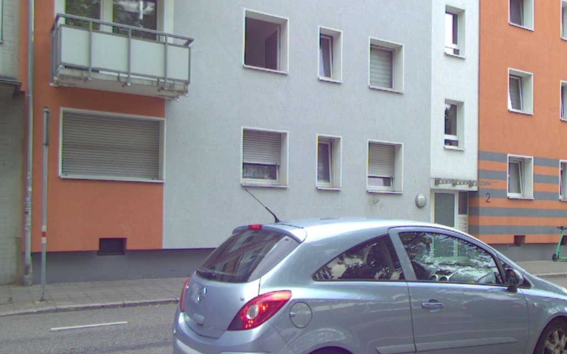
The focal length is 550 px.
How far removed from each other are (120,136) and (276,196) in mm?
3918

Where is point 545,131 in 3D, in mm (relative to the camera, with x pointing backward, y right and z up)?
(-18892, 9106, 1516)

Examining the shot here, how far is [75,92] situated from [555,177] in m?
16.0

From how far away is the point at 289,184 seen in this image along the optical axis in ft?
45.0

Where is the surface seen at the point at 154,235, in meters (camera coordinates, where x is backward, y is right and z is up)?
(-11.98, -2.83, -1.24)

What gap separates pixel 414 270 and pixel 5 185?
8880 millimetres

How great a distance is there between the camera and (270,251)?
139 inches

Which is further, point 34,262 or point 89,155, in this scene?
point 89,155

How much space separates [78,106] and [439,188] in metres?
10.7

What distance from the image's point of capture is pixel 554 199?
19.0 meters

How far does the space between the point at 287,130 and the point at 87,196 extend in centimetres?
504

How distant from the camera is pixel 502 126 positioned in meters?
17.7

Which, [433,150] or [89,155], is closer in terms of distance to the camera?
[89,155]

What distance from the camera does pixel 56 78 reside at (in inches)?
432

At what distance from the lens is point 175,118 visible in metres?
12.3

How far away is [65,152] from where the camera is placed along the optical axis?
11485 millimetres

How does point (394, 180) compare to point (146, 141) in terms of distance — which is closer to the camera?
point (146, 141)

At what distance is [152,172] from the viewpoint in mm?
12332

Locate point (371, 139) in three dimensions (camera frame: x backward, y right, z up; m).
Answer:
(-15.47, 2.49, 1.00)

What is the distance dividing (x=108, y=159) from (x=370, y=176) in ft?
23.7

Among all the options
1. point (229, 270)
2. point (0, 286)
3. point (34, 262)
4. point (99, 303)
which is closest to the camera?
point (229, 270)

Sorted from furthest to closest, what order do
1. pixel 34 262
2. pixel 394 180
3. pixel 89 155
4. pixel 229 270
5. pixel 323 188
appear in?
1. pixel 394 180
2. pixel 323 188
3. pixel 89 155
4. pixel 34 262
5. pixel 229 270

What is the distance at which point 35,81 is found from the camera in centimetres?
1099
